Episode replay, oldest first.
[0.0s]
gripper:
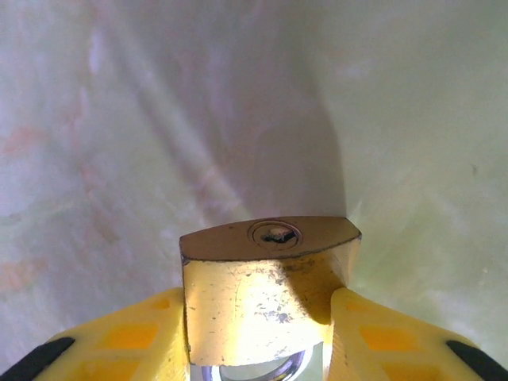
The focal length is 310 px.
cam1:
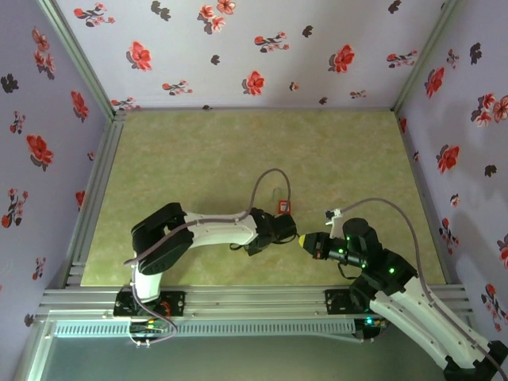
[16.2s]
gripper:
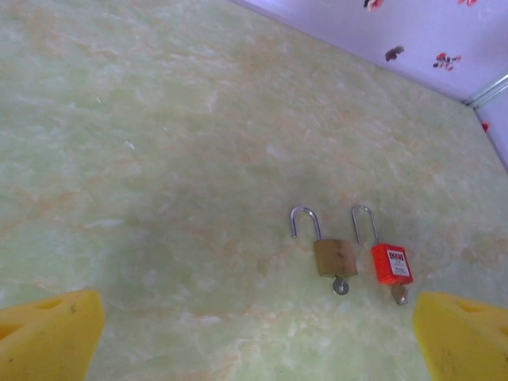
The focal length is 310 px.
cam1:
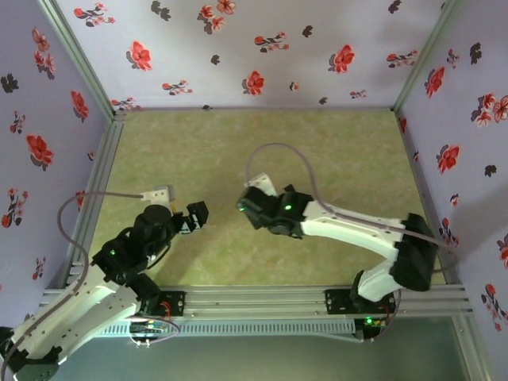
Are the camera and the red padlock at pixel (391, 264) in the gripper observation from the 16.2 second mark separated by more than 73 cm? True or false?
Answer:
false
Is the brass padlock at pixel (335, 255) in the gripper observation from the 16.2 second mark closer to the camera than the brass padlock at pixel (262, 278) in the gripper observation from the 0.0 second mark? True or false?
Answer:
false
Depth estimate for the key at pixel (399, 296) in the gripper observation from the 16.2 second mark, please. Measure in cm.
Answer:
approx. 36.7 cm
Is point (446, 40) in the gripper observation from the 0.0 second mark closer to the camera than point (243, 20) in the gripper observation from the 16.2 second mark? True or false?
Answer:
true
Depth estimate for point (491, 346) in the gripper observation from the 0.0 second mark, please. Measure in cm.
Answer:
approx. 8.4 cm
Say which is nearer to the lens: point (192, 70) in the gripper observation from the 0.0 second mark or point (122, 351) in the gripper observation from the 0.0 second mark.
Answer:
point (122, 351) in the gripper observation from the 0.0 second mark
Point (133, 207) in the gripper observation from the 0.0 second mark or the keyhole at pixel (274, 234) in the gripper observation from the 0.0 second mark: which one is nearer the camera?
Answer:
the keyhole at pixel (274, 234) in the gripper observation from the 0.0 second mark
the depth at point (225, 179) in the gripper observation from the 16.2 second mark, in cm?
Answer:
approx. 34.9 cm
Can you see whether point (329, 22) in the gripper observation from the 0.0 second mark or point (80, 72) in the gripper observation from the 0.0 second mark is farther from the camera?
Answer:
point (80, 72) in the gripper observation from the 0.0 second mark
